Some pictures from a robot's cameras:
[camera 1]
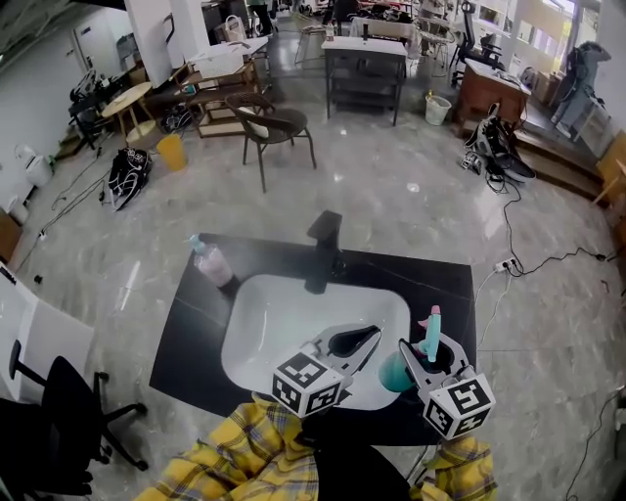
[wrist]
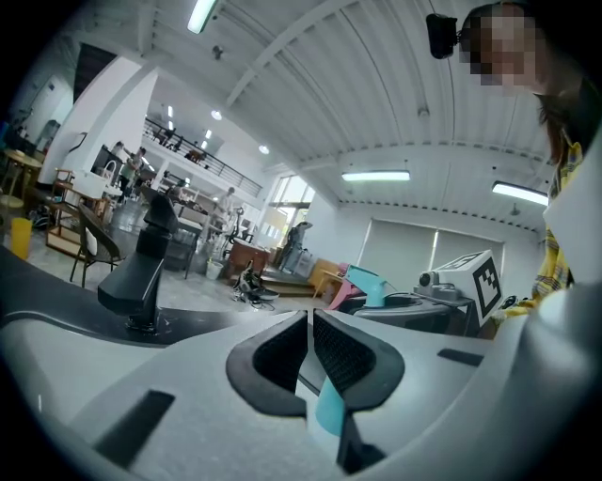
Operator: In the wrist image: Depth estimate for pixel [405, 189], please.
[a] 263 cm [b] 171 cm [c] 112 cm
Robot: [a] 263 cm
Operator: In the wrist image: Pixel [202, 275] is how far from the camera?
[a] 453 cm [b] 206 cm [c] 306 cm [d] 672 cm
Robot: [b] 206 cm
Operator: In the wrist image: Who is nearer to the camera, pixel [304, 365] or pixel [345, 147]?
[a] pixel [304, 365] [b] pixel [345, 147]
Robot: [a] pixel [304, 365]
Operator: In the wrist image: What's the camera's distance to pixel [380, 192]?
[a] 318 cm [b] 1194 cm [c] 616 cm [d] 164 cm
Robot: [a] 318 cm
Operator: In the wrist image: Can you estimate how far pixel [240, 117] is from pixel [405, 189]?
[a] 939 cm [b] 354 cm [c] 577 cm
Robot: [b] 354 cm
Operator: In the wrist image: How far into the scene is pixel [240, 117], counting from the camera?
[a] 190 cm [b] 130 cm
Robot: [a] 190 cm
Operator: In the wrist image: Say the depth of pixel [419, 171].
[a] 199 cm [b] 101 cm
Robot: [a] 199 cm
